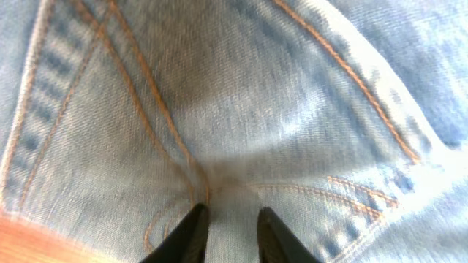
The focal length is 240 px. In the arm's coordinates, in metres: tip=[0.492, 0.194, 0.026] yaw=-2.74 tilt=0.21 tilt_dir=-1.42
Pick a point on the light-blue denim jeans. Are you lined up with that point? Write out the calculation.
Light-blue denim jeans: at (238, 105)
Going straight down, the gripper lands at: (230, 193)
Offset right in the picture ~ 0.002 m
Offset up in the picture ~ 0.041 m
Picture right, in the arm's axes = (cos(yaw), sin(yaw)) = (cos(-2.74), sin(-2.74)) = (-0.920, -0.391)
Picture up, in the arm's axes = (-sin(yaw), cos(yaw)) = (0.391, -0.920)
Move = offset right * picture right + offset up * picture up = 0.002 * (-0.920, -0.391) + 0.041 * (0.391, -0.920) = (0.014, -0.039) m
New position = tip + move = (0.492, 0.194) + (0.014, -0.039) = (0.506, 0.155) m
Distance to move = sqrt(0.014**2 + (-0.039)**2) = 0.041 m
Lined up (within 0.02 m)? 0.041 >= 0.02, so no
